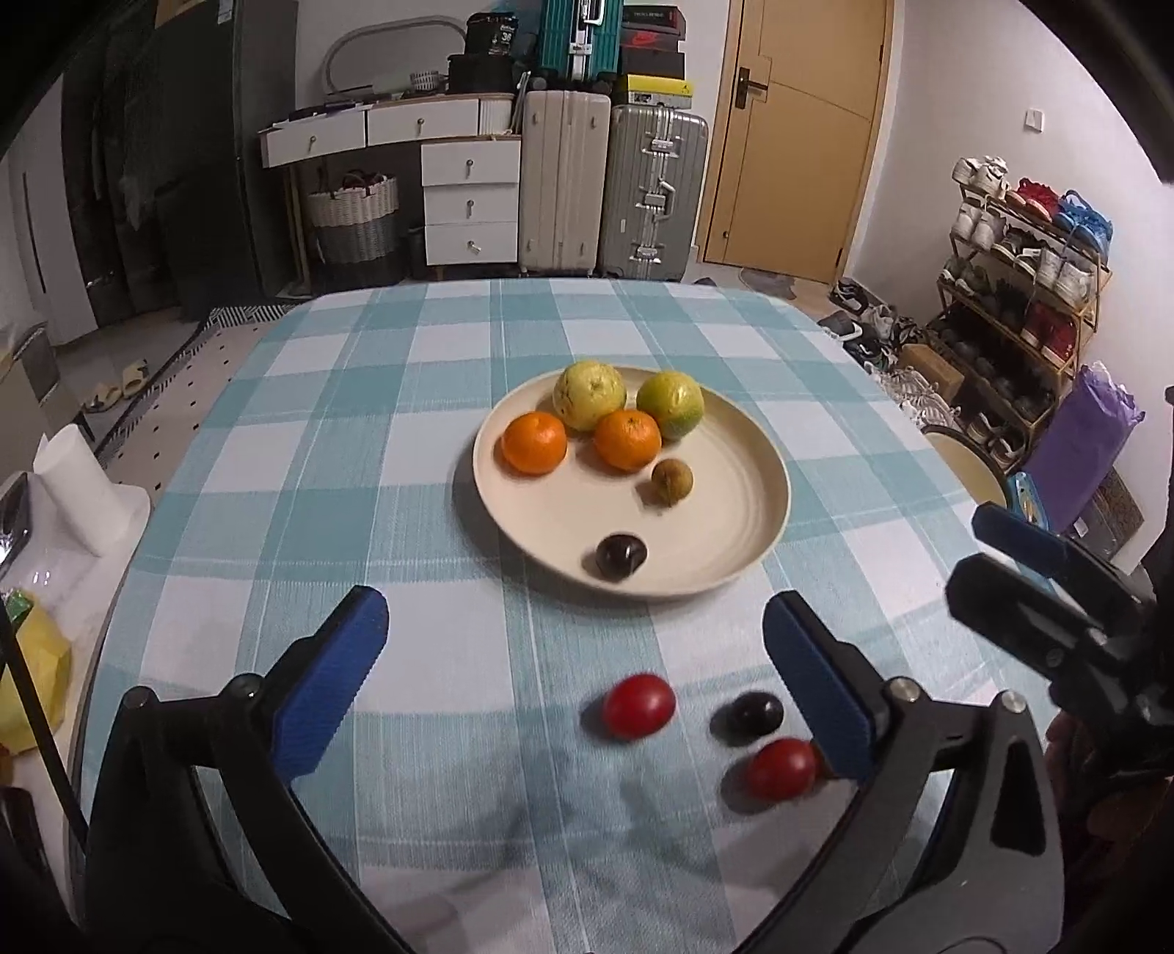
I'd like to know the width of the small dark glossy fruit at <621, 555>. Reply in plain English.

Probably around 26 mm.

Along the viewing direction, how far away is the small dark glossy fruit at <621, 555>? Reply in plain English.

Its depth is about 222 mm.

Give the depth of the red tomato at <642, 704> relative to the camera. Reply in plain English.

Roughly 165 mm from the viewpoint.

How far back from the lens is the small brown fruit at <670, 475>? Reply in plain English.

The depth is 265 mm.

